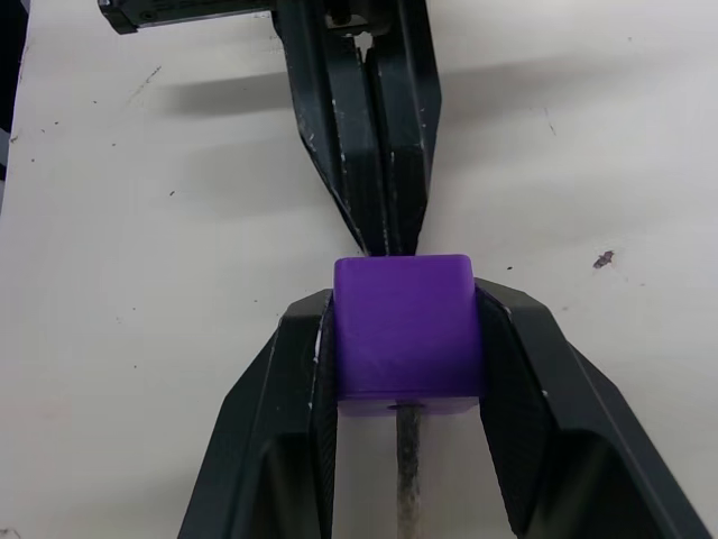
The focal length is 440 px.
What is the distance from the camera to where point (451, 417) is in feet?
0.32

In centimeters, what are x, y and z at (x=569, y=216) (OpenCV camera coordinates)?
(6.0, -1.4, 12.6)

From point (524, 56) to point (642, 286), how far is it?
87 millimetres

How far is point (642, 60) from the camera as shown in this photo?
151mm

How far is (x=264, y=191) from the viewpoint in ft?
0.43

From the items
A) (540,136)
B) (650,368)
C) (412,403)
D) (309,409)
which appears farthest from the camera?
(540,136)

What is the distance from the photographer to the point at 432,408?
0.09 meters

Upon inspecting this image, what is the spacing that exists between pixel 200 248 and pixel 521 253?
8.9 centimetres

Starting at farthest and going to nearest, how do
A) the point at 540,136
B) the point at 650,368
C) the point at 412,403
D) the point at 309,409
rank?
1. the point at 540,136
2. the point at 650,368
3. the point at 412,403
4. the point at 309,409

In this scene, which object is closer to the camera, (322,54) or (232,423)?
(232,423)

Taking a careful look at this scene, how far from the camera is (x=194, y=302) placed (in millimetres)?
117

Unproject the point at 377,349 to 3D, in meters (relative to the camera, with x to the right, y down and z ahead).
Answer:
(0.003, 0.015, 0.081)

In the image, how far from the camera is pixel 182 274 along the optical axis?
0.12 metres

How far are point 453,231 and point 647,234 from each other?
0.181ft

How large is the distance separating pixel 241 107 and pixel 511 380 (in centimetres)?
12.1

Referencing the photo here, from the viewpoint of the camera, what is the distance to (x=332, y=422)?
0.08 m

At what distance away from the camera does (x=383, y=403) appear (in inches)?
3.19

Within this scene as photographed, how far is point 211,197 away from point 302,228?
3.0 centimetres

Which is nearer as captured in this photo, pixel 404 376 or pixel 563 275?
pixel 404 376

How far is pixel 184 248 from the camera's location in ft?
0.41

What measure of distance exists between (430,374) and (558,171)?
3.39 inches

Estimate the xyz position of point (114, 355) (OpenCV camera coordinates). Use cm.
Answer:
(-6.3, 2.3, 11.2)
